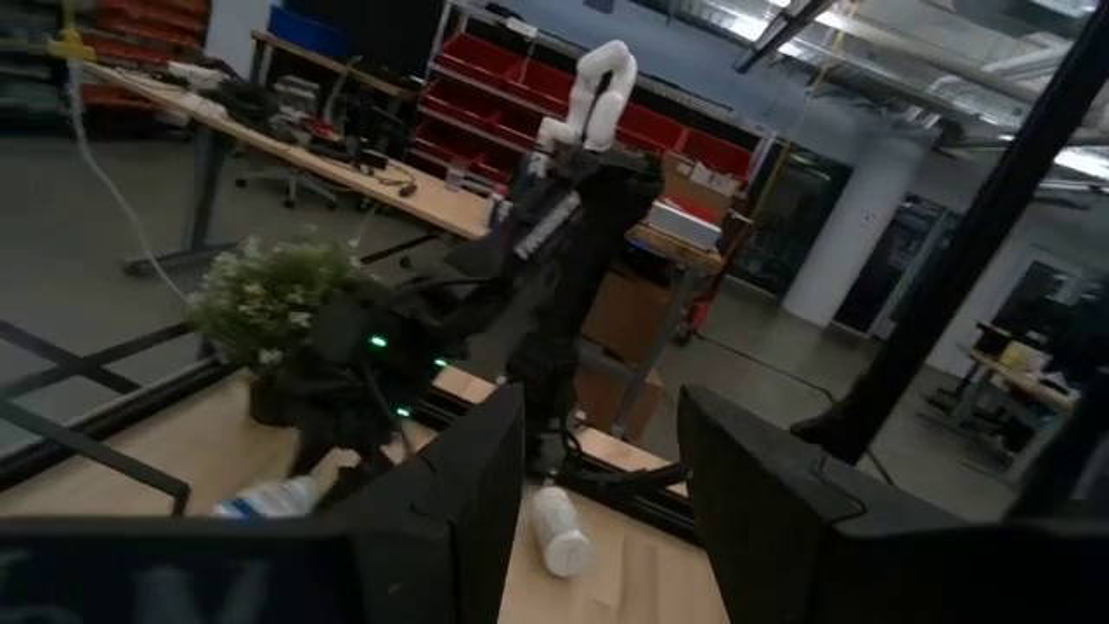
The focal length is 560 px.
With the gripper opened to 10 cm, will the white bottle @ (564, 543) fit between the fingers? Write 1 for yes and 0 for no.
1
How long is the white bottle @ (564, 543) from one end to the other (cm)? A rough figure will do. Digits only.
10
